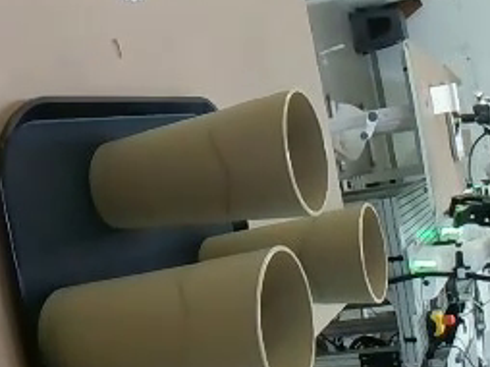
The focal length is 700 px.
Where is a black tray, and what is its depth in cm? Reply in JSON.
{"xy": [58, 240], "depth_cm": 45.8}
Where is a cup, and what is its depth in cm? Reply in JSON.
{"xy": [220, 325], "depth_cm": 36.2}
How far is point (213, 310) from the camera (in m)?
0.367
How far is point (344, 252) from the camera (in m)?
0.537
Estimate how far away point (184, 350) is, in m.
0.372
